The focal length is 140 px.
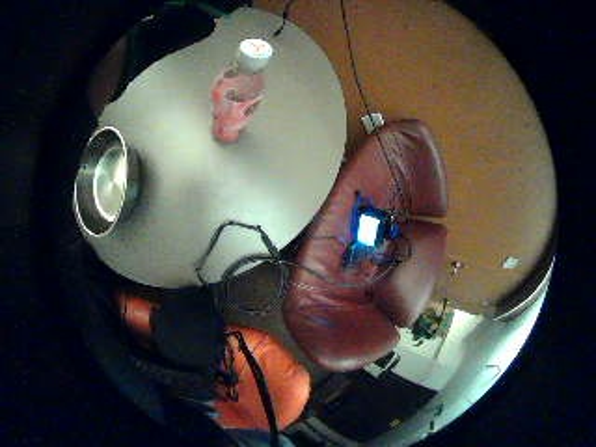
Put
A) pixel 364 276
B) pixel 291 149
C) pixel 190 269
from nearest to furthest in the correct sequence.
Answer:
pixel 190 269 < pixel 291 149 < pixel 364 276

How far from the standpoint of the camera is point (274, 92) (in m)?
0.29

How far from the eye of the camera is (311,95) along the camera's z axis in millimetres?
361

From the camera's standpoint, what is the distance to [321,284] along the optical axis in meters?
0.38

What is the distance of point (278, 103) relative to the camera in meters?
0.30

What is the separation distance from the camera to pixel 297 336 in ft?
0.83

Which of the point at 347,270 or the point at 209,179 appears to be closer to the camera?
the point at 209,179

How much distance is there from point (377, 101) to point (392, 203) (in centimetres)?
47.2

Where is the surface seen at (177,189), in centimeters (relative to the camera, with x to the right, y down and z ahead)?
(-23.5, -5.0, 20.6)

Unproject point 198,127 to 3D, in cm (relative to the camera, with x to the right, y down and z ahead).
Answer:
(-20.9, -17.6, 20.8)

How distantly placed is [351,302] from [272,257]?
1.067 feet

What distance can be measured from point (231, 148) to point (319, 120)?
285 millimetres

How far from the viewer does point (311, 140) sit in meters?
0.37

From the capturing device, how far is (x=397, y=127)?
445 millimetres

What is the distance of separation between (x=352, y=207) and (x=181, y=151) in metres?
0.49

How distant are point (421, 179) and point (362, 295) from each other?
22.72 inches

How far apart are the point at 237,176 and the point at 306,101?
1.025ft

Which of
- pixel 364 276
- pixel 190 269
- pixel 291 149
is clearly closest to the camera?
pixel 190 269

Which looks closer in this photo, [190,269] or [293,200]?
[190,269]

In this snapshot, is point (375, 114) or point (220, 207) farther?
point (375, 114)

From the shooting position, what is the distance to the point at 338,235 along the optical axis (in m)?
0.43

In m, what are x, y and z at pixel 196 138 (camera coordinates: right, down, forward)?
(-0.209, -0.151, 0.211)

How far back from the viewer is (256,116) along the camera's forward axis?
276 mm
